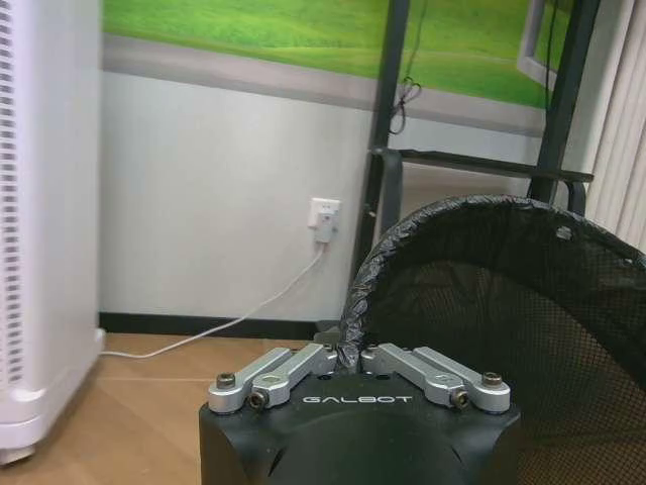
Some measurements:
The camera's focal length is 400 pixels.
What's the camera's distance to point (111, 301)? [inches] Roughly 43.2 inches from the viewpoint.
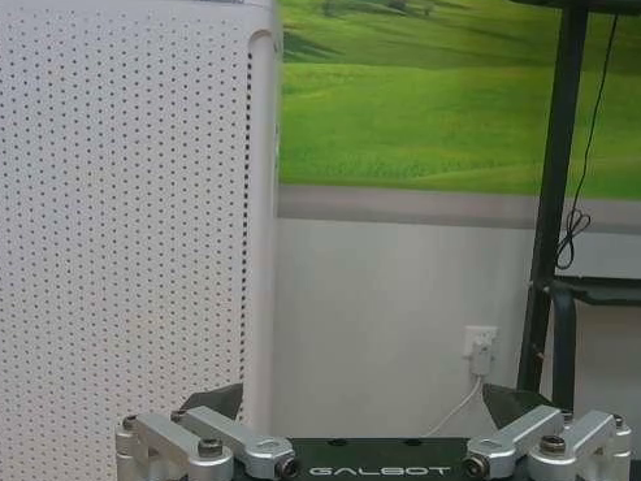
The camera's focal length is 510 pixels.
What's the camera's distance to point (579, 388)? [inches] Roughly 51.8 inches from the viewpoint.
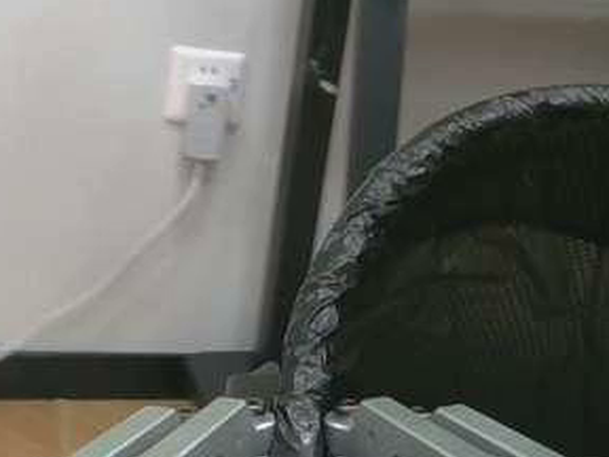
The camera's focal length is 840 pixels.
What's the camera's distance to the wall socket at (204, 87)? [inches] Roughly 36.4 inches from the viewpoint.
